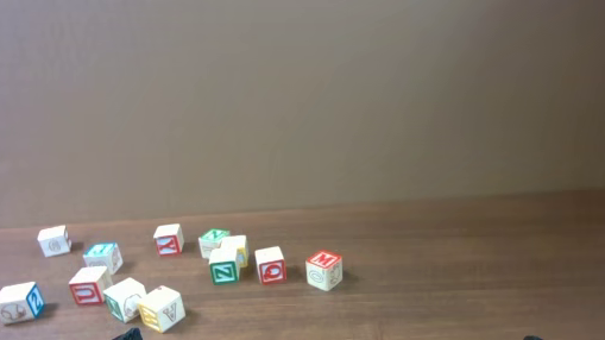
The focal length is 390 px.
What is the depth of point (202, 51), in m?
0.529
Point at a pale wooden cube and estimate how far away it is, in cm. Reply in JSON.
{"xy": [18, 302], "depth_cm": 39.1}
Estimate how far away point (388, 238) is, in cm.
52.2
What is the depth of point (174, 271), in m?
0.475
